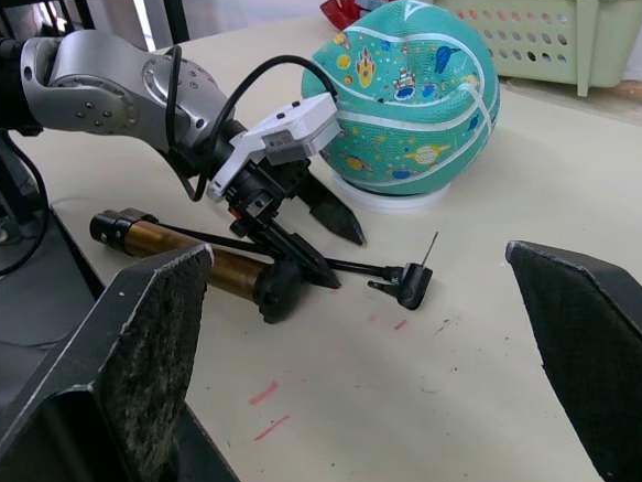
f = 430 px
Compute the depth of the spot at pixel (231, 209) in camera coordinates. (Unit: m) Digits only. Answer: 0.305
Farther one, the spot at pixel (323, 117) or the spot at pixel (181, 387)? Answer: spot at pixel (323, 117)
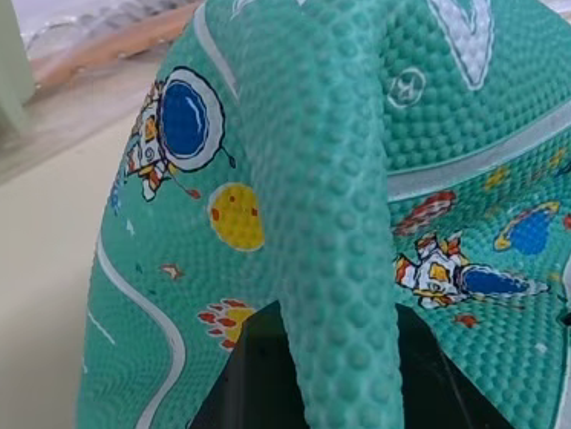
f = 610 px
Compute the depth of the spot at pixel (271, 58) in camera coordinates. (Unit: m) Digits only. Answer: 0.072
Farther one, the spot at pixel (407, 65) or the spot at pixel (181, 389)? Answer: spot at pixel (181, 389)
